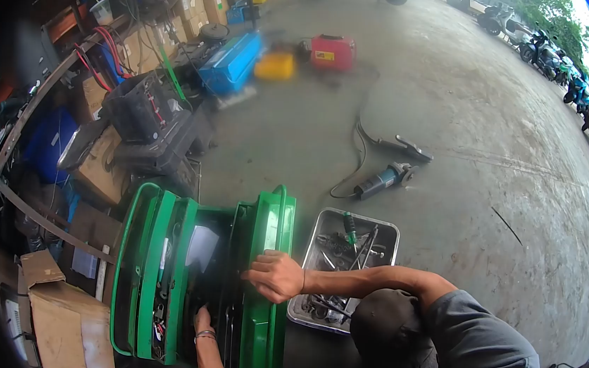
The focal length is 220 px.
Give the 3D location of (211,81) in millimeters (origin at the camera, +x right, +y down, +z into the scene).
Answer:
(-490, -594, 1100)

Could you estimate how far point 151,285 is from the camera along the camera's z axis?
1.592 feet

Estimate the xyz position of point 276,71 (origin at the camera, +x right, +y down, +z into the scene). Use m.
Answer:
(-0.129, -0.764, 1.335)

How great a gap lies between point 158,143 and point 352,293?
678 mm

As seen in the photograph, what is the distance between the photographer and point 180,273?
0.55 metres

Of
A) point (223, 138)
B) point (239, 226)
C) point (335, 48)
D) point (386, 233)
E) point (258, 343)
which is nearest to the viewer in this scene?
point (258, 343)

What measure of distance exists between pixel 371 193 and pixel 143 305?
844 mm

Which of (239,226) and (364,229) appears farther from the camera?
(364,229)

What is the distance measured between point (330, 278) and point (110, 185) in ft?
3.02

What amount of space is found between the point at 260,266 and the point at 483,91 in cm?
204.4

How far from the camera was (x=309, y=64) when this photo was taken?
4.152ft

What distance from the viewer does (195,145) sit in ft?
2.98

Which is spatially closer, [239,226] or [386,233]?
[239,226]

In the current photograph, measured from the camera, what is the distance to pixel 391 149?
885 millimetres

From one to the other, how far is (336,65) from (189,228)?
123.6 centimetres

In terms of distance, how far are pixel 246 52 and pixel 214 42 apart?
1.812ft

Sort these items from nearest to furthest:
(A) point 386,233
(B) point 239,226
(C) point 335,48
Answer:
(B) point 239,226
(A) point 386,233
(C) point 335,48

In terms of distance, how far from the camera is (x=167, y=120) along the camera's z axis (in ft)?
2.15

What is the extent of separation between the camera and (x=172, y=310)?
0.47 m

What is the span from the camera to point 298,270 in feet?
1.36

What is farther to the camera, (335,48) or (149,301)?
(335,48)

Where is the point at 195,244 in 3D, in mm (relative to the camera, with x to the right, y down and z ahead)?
(-321, 194, 632)

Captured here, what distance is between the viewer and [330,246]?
0.68m
